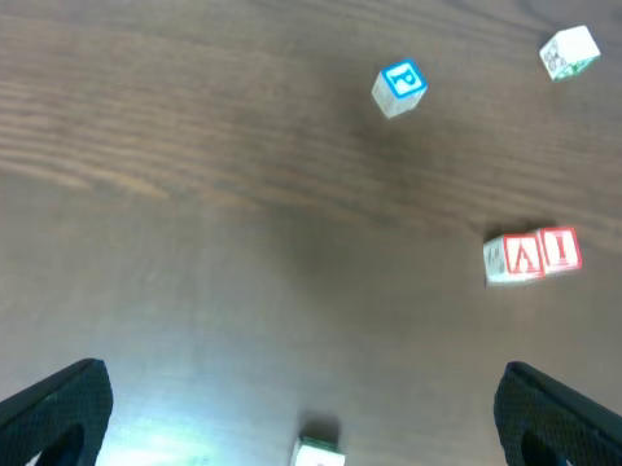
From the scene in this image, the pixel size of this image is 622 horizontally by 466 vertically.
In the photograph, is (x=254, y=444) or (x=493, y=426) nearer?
(x=254, y=444)

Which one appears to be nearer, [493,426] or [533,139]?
[493,426]

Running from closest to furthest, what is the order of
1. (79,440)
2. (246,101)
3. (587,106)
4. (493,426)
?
(79,440), (493,426), (246,101), (587,106)

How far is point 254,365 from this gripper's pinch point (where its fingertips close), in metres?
0.219

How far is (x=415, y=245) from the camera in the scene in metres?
0.338

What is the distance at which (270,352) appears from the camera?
0.306m

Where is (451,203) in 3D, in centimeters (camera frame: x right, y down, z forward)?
(11.5, -2.4, 34.9)

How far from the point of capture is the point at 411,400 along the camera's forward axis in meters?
0.309

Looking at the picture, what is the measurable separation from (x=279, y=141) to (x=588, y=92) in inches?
11.47

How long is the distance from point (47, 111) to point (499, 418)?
1.224ft

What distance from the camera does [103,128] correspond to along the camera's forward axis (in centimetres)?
33.2

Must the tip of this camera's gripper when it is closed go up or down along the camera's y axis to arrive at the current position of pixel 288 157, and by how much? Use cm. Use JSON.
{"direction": "up", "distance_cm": 9.6}

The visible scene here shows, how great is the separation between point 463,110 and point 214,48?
0.733ft

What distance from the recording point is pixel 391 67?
33.8 cm

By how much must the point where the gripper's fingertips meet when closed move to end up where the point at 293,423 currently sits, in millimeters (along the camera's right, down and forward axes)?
(-9, 101, 201)

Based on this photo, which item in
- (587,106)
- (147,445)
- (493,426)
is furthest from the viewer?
(587,106)

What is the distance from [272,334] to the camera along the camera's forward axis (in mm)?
309

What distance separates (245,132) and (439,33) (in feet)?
0.674

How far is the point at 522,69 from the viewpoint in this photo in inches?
15.35

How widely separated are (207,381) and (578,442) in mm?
265

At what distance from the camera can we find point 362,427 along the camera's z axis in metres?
0.300

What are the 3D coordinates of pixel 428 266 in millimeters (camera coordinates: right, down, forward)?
(92, 26, 335)

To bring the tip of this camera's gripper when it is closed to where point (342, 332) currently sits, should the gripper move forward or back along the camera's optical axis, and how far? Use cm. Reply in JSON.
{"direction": "forward", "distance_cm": 22.0}

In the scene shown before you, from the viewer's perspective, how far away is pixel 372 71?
0.371m

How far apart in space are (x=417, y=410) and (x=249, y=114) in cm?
26.6

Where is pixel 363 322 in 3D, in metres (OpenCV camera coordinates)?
(0.039, 0.068, 0.318)

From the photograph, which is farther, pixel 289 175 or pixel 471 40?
pixel 471 40
